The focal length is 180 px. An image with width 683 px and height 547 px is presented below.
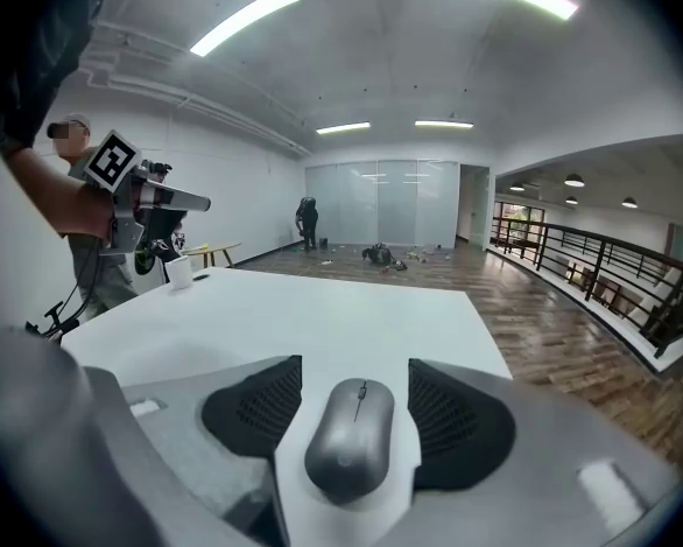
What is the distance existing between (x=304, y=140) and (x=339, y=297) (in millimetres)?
5305

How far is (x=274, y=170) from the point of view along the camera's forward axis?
358.2 centimetres

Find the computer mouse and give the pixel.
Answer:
(351,441)

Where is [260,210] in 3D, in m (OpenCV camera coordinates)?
(-1.679, -1.304, 3.434)

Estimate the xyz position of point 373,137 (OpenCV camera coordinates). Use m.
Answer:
(0.733, -3.332, 3.699)

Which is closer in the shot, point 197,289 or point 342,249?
point 197,289

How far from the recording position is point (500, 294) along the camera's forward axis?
65.05 inches

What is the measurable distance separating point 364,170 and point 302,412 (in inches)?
187.72

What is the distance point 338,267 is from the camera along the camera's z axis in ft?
9.453

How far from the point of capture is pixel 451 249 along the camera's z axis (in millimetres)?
3837

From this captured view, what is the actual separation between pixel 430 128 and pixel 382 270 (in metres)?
3.695

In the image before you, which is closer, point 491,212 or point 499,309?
point 499,309

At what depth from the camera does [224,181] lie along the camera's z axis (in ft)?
8.363

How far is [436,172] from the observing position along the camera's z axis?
3542mm

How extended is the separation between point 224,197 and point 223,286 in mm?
3063

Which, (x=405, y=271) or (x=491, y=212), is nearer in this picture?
(x=405, y=271)

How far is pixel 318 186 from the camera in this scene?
14.703ft

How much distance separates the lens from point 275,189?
3731mm
